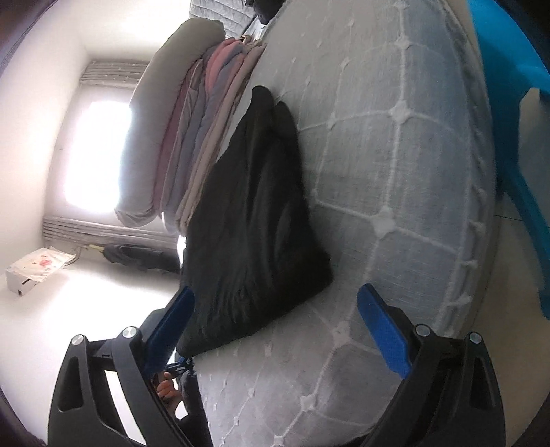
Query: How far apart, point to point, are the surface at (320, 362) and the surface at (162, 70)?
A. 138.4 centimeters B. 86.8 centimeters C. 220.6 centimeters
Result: B. 86.8 centimeters
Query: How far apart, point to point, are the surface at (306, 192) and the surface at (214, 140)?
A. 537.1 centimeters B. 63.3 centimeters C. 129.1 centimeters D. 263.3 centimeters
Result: B. 63.3 centimeters
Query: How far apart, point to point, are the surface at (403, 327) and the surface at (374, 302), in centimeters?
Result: 2.3 centimeters
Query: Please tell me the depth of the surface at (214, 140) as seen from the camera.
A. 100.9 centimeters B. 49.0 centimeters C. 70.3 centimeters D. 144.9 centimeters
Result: C. 70.3 centimeters
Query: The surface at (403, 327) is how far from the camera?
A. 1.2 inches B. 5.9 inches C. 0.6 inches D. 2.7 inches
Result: D. 2.7 inches
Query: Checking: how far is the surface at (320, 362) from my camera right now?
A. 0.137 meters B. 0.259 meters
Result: A. 0.137 meters
